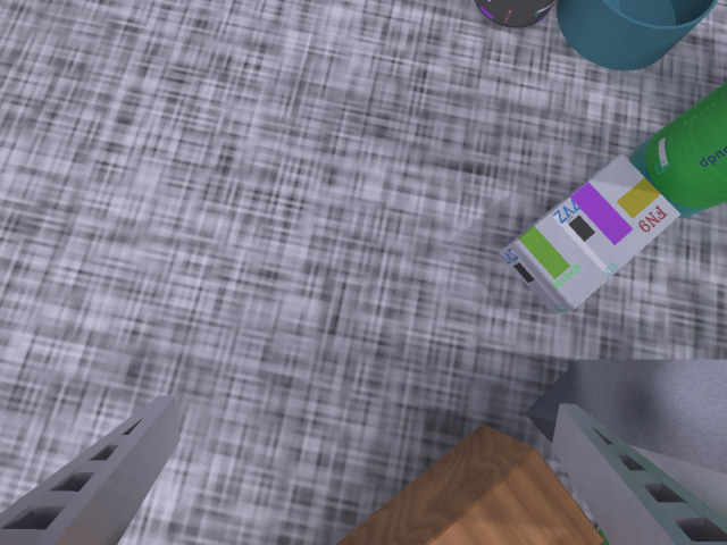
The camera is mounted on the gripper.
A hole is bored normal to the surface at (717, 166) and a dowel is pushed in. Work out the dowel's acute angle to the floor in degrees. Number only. 0
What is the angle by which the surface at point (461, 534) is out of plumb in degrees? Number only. 90
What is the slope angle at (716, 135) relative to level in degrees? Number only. 90
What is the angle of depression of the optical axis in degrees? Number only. 78
